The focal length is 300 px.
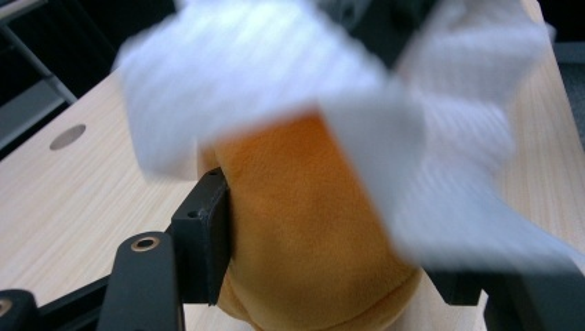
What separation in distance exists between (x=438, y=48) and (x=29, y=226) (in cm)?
36.0

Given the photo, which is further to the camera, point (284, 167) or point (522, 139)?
point (522, 139)

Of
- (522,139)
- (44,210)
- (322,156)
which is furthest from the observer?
(44,210)

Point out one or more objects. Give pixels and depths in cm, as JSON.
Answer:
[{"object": "orange plush toy", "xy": [304, 242], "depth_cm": 8.3}]

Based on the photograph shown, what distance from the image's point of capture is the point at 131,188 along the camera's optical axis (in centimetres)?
27.5

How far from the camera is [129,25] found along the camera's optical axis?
126.0 cm

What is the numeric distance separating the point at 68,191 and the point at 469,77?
1.168 feet

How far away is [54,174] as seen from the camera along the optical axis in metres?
0.332

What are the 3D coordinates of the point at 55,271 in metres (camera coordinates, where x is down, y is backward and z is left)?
(0.082, -0.231, 0.184)

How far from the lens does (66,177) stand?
0.320 meters

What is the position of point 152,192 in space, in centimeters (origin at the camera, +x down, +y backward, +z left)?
(2.3, -26.2, 12.3)

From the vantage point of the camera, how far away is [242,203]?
8.5cm

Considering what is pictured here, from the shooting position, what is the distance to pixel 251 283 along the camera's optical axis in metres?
0.089

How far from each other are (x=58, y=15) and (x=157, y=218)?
1.681 metres

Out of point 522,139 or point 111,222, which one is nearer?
point 522,139

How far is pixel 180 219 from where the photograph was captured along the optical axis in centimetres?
7.2

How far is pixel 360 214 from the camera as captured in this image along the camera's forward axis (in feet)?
0.268
